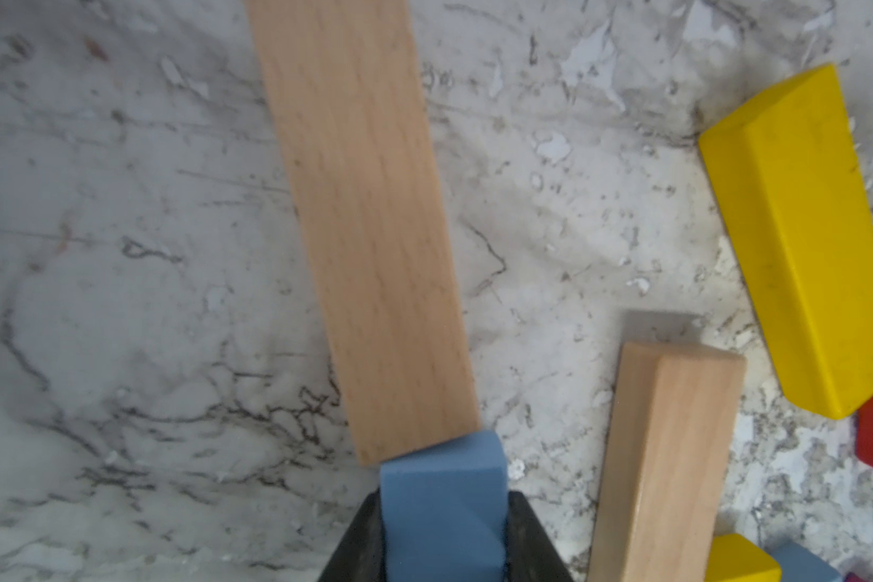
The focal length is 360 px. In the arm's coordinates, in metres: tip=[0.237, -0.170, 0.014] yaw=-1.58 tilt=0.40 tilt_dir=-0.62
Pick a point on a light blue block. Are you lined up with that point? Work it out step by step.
Light blue block: pixel (445, 552)
Spot straight below the gripper: (438, 505)
Gap right in the image ≈ -0.002 m
Gap up in the image ≈ 0.000 m
Image right, in the arm's axes = (cos(yaw), sin(yaw)) = (cos(-1.58), sin(-1.58)) = (-0.009, -1.000)
Image up, in the arm's axes = (-sin(yaw), cos(yaw)) = (1.000, -0.009)
Move = gap right * image right + gap up * image up = -0.002 * (-0.009, -1.000) + 0.000 * (1.000, -0.009) = (0.000, 0.002) m
Target = tip + move = (0.237, -0.170) + (0.000, 0.002) = (0.237, -0.168) m
Distance to move = sqrt(0.000^2 + 0.002^2) = 0.002 m
Lined up (within 0.02 m)? 0.002 < 0.02, so yes
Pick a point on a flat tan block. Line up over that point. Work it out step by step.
Flat tan block: pixel (365, 215)
Spot straight below the gripper: (438, 505)
Gap right in the image ≈ -0.017 m
Gap up in the image ≈ 0.070 m
Image right, in the arm's axes = (cos(yaw), sin(yaw)) = (cos(-1.58), sin(-1.58)) = (-0.009, -1.000)
Image up, in the arm's axes = (-sin(yaw), cos(yaw)) = (1.000, -0.009)
Move = gap right * image right + gap up * image up = -0.017 * (-0.009, -1.000) + 0.070 * (1.000, -0.009) = (0.070, 0.016) m
Target = tip + move = (0.237, -0.170) + (0.070, 0.016) = (0.307, -0.154) m
Distance to move = sqrt(0.070^2 + 0.016^2) = 0.072 m
Lined up before moving (within 0.02 m)? 0.072 >= 0.02, so no
